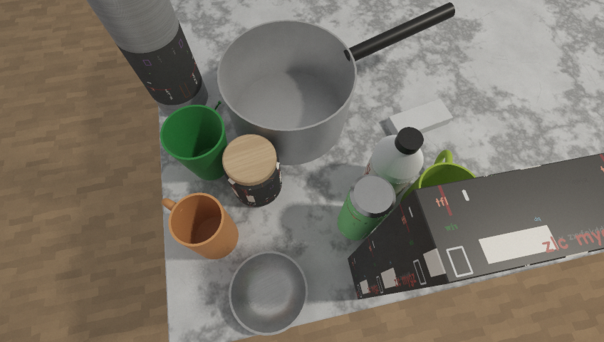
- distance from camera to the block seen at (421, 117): 53.8 centimetres
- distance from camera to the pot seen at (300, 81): 58.7 centimetres
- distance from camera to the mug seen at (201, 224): 47.8 centimetres
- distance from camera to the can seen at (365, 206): 35.8 centimetres
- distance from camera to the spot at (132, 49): 41.0 centimetres
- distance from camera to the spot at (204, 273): 45.4 centimetres
